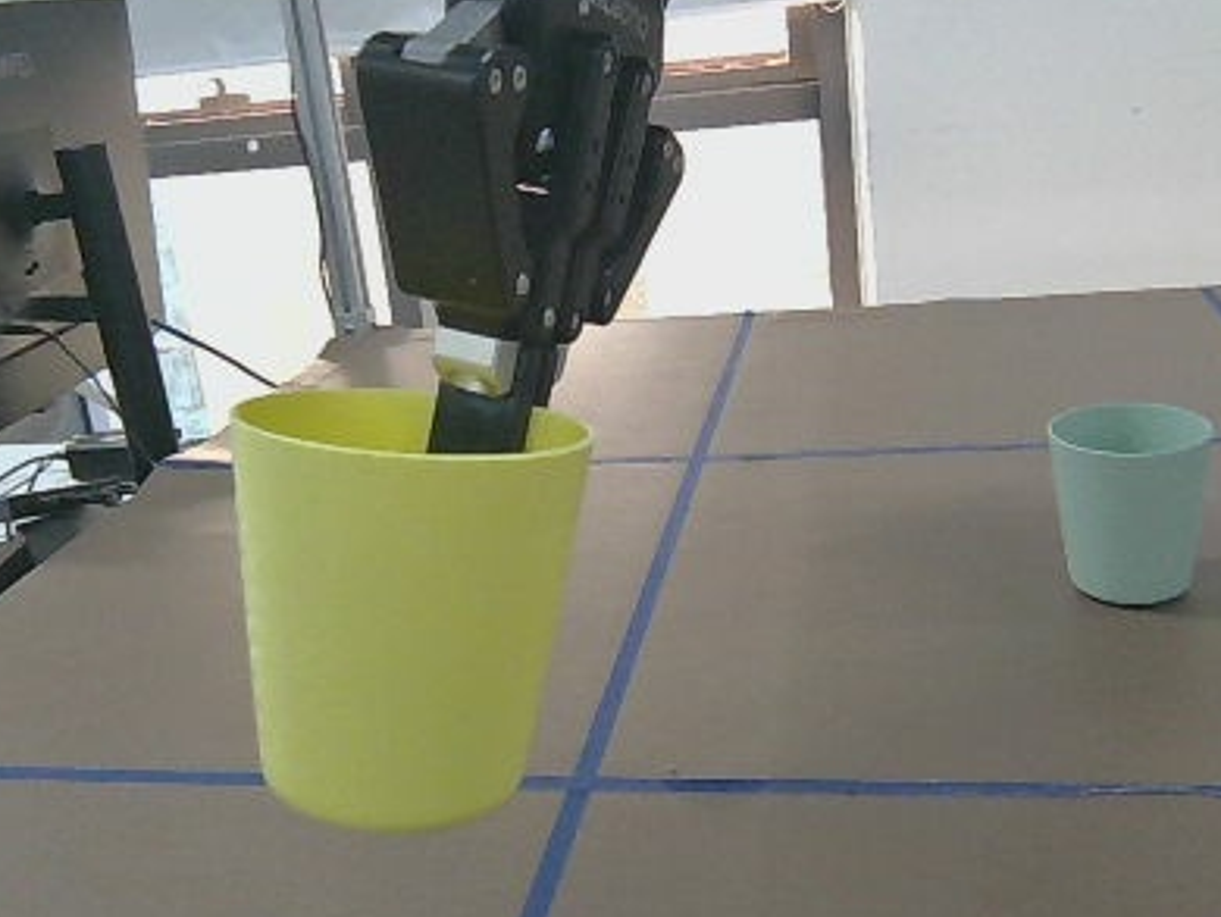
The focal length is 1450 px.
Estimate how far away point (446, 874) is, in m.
0.564
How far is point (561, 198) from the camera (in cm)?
33.3
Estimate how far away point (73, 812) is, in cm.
63.3
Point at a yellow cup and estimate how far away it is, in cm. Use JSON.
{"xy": [402, 574], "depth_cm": 31.1}
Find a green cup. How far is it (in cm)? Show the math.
Location: (1134, 464)
Endpoints: (1131, 405), (1131, 605)
Size in pixels = 605 - 405 = 200 px
True size: about 10.4 cm
Depth = focal length * true size / size in pixels = 1450 * 10.4 / 200 = 75.4 cm
